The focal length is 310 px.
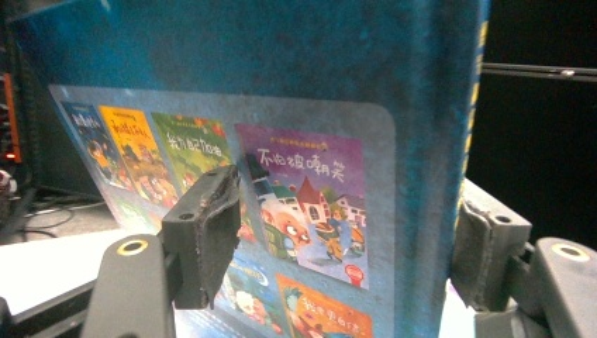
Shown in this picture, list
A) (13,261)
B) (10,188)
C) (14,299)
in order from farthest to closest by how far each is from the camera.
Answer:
1. (10,188)
2. (13,261)
3. (14,299)

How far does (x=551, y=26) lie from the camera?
3.499ft

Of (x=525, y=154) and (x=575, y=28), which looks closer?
(x=575, y=28)

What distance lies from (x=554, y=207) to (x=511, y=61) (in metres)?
0.581

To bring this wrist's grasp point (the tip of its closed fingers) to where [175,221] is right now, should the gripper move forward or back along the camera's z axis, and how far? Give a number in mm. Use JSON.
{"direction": "back", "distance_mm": 40}

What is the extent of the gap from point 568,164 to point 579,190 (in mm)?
100

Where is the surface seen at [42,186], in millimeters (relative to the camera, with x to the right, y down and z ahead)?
(-1405, 92, 1661)

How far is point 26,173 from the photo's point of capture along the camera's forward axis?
158.7 centimetres

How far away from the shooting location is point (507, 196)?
1268 millimetres

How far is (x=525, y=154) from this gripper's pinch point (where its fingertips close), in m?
1.412

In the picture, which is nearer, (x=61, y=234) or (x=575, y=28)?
(x=575, y=28)

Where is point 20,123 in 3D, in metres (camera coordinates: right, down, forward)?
(-1.411, -0.236, 1.535)

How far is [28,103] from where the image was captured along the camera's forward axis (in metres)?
1.530

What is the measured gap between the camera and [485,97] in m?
1.302

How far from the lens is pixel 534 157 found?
1.184 metres

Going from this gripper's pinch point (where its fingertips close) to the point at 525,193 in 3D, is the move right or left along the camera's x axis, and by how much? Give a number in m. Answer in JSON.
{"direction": "right", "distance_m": 0.896}

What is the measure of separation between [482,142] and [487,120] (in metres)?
0.099

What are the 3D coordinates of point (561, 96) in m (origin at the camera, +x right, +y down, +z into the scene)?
(0.951, -0.267, 1.104)

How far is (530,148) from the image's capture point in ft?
3.916

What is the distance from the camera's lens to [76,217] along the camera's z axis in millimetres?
1650

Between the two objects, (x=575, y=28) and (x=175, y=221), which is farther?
(x=575, y=28)

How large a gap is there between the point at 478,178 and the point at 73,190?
206.2 cm

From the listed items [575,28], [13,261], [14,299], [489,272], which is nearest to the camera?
[489,272]

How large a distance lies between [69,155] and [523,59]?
2136 millimetres

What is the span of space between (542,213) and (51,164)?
7.645 ft

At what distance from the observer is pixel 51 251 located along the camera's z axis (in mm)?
423

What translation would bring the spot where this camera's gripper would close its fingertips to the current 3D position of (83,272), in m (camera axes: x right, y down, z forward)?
(-0.283, 0.123, 0.271)
